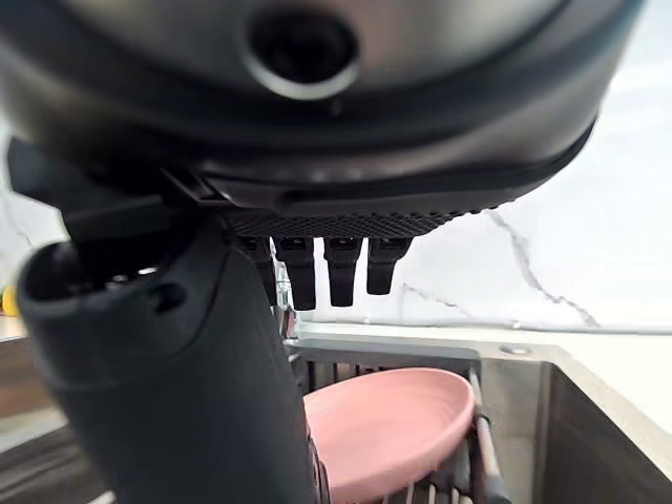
I'd like to know the distance between the spot at pixel [420, 204] and the spot at pixel [491, 300]. Report lengths in centimeters. Tell me briefly.
=> That's roughly 45.1 centimetres.
I'd like to know the distance between the spot at pixel [513, 293] and the spot at pixel [607, 63]. Report lengths in centimeters. Tell me briefly.
=> That's roughly 45.8 centimetres.
I'd like to know the distance between the spot at pixel [447, 303] and the spot at pixel [237, 457]. Report lengths in centimeters. Tell me briefly.
=> That's roughly 46.2 centimetres.
Depth ordering question: the spot at pixel [48, 485] in front of the spot at pixel [607, 63] relative to the camera? (yes/no)
=> no
Which one is deeper in the image, the spot at pixel [513, 293] or the spot at pixel [420, 204]? Tell me briefly.
=> The farther one is the spot at pixel [513, 293].
Now determine: the spot at pixel [237, 457] or the spot at pixel [491, 300], which is farther from the camera? Tell me briefly.
=> That's the spot at pixel [491, 300].
Depth to the spot at pixel [447, 303], please. Report lengths in centimeters. Tell me briefly.
=> I'd say 48.3 centimetres.
